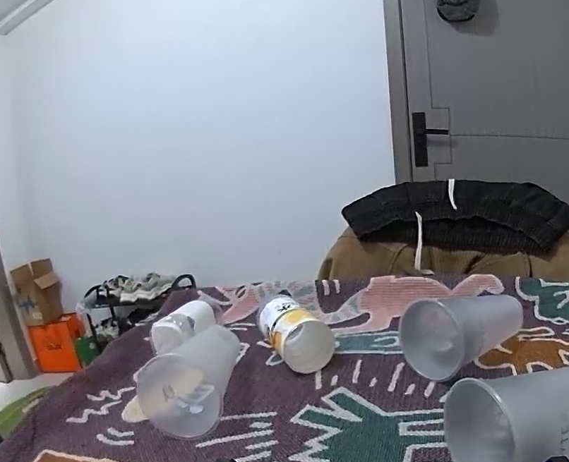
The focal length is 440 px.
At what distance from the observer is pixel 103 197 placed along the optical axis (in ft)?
7.386

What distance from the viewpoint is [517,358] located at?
0.408 m

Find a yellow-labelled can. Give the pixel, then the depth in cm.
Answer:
(297, 336), 45.3 cm

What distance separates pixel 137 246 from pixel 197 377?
6.567 feet

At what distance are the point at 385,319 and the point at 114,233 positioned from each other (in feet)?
6.589

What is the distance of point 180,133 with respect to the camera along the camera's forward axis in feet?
6.733

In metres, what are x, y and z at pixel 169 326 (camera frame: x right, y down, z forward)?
(-0.144, 0.110, 0.519)

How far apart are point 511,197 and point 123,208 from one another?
1948 millimetres

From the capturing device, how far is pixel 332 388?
419 mm

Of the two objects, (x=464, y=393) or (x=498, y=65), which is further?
(x=498, y=65)

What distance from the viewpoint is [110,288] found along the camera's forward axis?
2.086 m

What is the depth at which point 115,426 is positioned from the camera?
0.415m

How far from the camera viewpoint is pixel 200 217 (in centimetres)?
209.6

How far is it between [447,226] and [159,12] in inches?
74.95

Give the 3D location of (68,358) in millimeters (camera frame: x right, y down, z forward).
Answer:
(-1380, 674, 2395)

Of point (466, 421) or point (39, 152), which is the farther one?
point (39, 152)

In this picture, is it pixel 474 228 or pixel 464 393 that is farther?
pixel 474 228

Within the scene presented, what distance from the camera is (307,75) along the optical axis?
183.3cm

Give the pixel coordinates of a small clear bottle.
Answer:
(181, 321)
